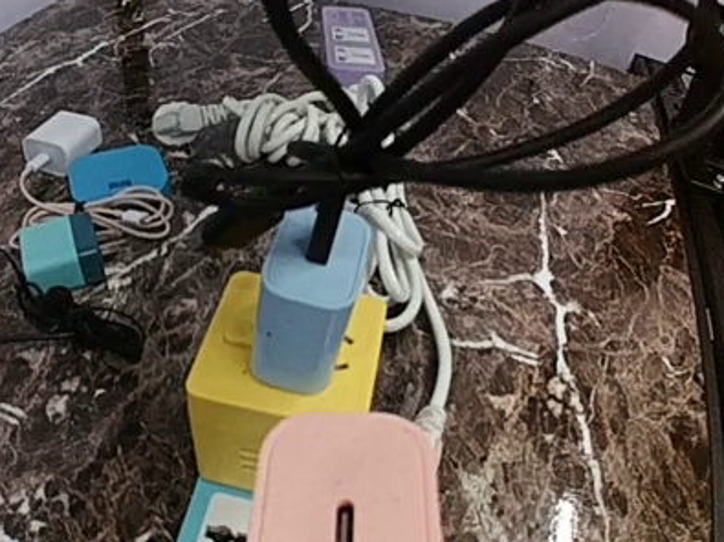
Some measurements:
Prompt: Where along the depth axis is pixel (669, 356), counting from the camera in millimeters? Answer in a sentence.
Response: Its depth is about 355 millimeters.

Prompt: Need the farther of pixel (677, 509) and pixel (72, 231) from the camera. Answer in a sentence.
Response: That's pixel (72, 231).

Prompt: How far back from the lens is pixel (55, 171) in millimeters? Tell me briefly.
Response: Roughly 403 millimeters from the viewpoint.

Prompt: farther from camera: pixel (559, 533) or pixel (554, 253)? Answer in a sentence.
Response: Pixel (554, 253) is further.

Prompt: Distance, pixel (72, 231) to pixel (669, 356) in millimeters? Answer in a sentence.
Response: I'd say 361 millimeters.

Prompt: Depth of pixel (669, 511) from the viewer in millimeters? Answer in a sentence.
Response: The depth is 276 millimeters.

